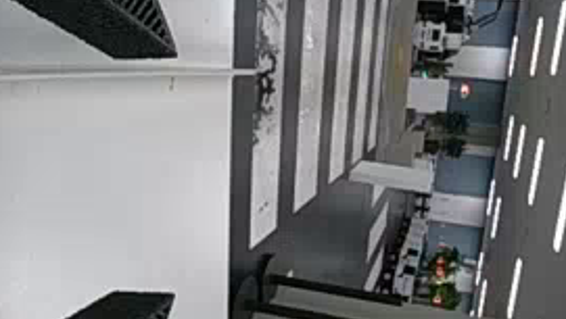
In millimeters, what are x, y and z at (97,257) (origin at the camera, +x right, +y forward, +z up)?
(-173, 446, -93)

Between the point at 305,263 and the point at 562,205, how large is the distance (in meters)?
4.023

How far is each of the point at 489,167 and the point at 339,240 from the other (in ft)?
31.349

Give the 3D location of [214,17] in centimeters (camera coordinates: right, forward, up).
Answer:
(-8.5, 59.1, 17.9)

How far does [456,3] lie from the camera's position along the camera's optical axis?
29.094ft

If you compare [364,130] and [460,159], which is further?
[460,159]

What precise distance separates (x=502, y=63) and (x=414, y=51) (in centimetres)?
498.5

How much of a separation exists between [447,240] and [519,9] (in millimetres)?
7001

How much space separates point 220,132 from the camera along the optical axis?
25.09 inches

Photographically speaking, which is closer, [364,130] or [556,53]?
[364,130]

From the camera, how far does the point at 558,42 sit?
735.3 cm

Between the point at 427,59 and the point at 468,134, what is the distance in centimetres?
436.1

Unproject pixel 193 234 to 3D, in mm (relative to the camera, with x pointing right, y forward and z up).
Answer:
(-114, 599, -98)

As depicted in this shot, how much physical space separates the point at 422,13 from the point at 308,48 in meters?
6.240

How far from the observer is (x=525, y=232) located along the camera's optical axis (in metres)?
7.949

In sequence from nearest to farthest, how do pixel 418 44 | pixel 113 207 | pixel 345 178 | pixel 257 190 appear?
pixel 113 207 → pixel 257 190 → pixel 345 178 → pixel 418 44

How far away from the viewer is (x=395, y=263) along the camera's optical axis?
31.496ft

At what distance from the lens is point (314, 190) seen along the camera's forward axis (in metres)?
3.804

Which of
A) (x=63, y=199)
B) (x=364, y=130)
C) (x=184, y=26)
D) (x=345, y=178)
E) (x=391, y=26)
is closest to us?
(x=63, y=199)

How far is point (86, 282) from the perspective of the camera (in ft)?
1.434

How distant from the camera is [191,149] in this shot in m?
0.572

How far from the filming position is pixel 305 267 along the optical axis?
3831 millimetres
